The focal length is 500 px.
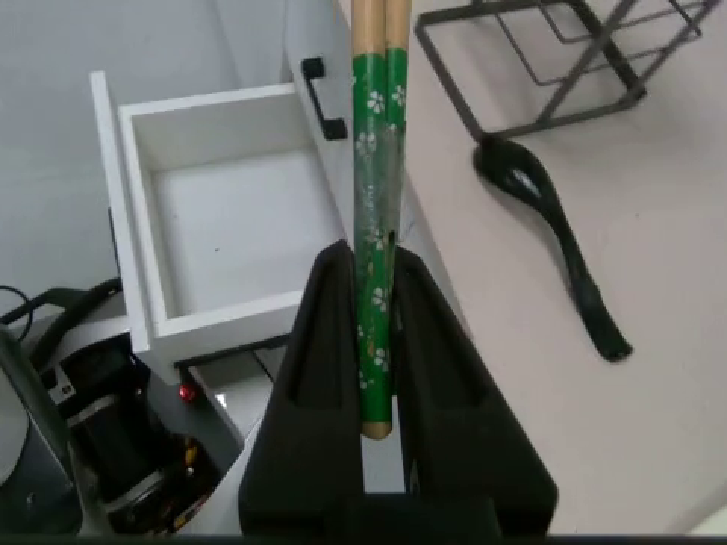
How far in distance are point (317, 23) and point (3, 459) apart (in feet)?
1.528

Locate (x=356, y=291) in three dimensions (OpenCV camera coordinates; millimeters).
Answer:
(-2, 4, 104)

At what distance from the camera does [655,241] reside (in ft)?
1.190

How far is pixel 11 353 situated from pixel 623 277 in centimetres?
45.2

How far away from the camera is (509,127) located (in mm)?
367

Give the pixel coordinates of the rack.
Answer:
(535, 61)

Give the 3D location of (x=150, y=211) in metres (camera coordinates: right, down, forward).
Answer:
(-0.280, -0.080, 0.622)

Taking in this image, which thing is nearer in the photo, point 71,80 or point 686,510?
point 686,510

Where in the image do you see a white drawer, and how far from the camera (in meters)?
[215, 212], 0.750 meters

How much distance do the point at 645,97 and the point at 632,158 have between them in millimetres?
65

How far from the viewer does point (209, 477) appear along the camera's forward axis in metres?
0.771

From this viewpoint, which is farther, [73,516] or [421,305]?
[73,516]

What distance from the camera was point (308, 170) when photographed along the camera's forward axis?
797 mm

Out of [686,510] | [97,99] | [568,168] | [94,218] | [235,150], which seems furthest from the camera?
[94,218]

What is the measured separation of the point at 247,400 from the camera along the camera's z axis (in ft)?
2.584

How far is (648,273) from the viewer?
13.82 inches

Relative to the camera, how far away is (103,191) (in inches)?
43.34

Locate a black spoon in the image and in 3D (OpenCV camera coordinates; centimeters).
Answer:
[538,185], at (11.4, -5.7, 32.5)

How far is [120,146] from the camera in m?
0.596

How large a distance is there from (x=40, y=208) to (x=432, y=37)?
1058mm
